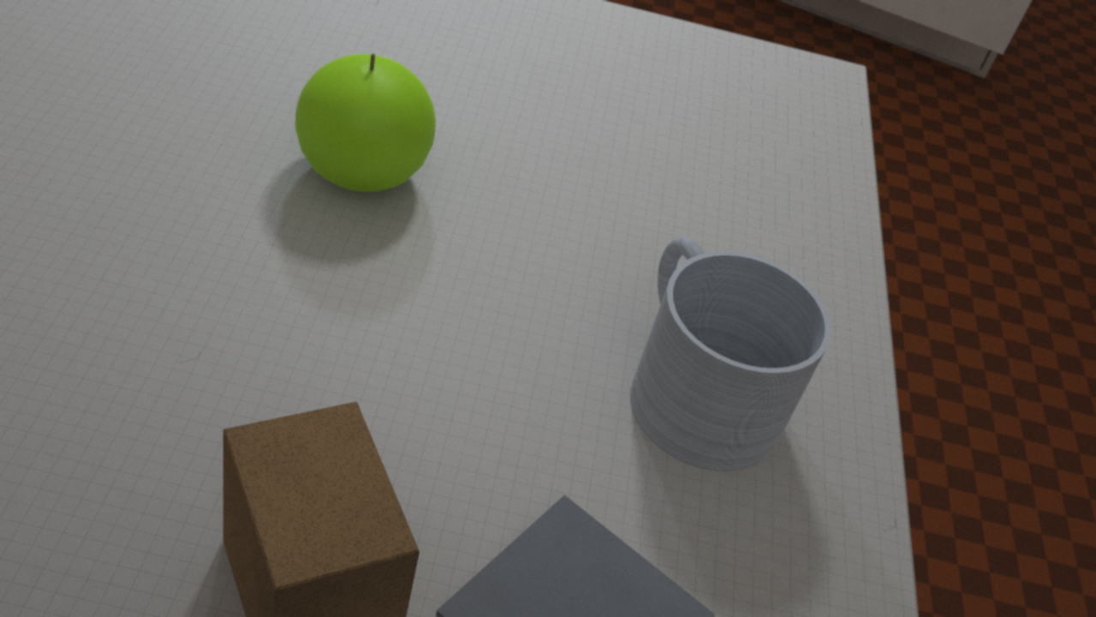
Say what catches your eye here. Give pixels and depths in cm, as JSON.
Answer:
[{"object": "mug", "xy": [741, 326], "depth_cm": 66.0}]

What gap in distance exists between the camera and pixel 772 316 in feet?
2.115

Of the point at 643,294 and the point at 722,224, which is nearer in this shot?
the point at 643,294

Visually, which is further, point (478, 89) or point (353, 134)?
point (478, 89)

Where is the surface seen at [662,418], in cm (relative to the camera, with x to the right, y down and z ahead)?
(5.9, 5.7, 61.5)

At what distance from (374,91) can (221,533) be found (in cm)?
26.8

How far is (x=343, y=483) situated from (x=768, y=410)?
0.226 m

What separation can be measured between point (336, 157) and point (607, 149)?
206 mm

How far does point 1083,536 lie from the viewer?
1.476 m

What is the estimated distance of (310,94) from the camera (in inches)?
26.94

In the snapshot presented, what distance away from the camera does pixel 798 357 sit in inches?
24.92

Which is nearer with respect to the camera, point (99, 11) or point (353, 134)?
point (353, 134)

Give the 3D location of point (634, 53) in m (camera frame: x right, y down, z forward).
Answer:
(0.066, -0.193, 0.899)

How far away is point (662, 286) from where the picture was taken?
26.49 inches

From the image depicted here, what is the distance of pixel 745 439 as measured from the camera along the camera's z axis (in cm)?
60.6

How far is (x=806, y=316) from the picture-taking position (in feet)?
2.046

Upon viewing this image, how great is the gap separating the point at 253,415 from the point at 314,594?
0.535 ft

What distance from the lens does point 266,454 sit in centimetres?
47.7
